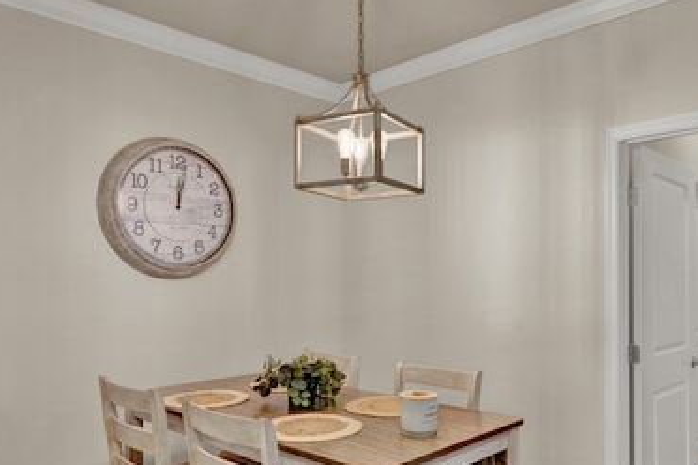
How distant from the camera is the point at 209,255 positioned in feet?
10.4

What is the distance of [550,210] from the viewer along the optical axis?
9.19ft

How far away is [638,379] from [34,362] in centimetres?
271

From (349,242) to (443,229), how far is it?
760mm

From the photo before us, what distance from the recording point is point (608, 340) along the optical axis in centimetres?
252

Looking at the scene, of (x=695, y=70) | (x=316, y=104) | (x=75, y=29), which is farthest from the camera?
(x=316, y=104)

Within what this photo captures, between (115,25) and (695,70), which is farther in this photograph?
(115,25)

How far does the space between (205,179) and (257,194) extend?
35 cm

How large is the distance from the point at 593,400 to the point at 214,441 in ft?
5.82

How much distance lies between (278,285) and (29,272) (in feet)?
4.31

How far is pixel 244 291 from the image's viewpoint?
335cm

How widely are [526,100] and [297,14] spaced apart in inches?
47.3

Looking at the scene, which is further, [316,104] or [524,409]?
[316,104]

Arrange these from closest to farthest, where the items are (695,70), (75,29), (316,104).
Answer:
(695,70) < (75,29) < (316,104)

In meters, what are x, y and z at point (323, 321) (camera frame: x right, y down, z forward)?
(-0.15, 0.58, 3.72)

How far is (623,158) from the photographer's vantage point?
2.57 meters

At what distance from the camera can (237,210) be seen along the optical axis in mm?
3329

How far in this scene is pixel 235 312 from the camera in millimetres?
3296

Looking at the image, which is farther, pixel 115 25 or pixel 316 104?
pixel 316 104

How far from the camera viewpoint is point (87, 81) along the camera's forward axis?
2.87 m

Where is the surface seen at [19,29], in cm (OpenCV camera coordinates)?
(-140, -86, 268)

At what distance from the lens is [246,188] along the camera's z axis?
3.40 meters

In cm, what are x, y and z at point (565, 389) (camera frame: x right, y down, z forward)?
(105, 76, 269)
